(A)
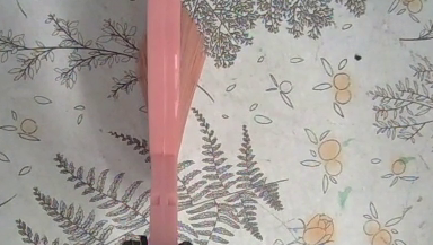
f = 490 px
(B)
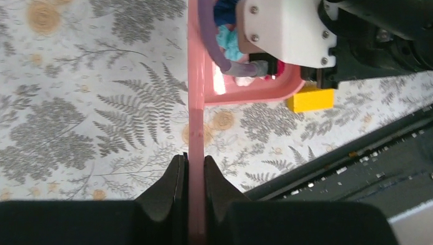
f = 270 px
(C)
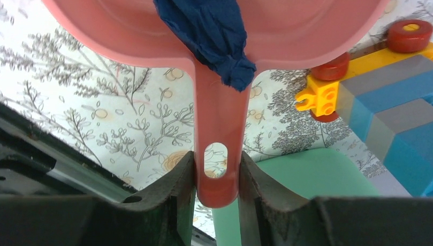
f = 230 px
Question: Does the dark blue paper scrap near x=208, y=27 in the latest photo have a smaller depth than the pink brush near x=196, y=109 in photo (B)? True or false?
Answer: true

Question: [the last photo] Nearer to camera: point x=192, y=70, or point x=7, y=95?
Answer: point x=192, y=70

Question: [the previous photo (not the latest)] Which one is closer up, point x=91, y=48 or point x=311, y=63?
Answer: point x=311, y=63

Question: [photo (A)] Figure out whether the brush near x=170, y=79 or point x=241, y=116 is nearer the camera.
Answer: the brush near x=170, y=79

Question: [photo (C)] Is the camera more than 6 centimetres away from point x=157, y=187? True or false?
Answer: true

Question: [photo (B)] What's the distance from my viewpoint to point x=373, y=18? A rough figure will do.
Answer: ~13 centimetres

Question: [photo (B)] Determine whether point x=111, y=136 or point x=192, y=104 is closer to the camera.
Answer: point x=192, y=104

